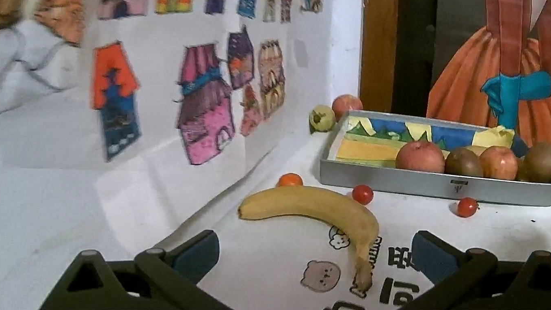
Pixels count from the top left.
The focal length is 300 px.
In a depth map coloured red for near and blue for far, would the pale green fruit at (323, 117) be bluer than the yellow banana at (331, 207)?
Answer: Yes
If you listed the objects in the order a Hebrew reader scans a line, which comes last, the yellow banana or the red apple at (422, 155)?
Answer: The yellow banana
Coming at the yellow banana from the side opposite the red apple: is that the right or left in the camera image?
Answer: Left
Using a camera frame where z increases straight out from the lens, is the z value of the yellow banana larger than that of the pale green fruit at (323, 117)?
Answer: No
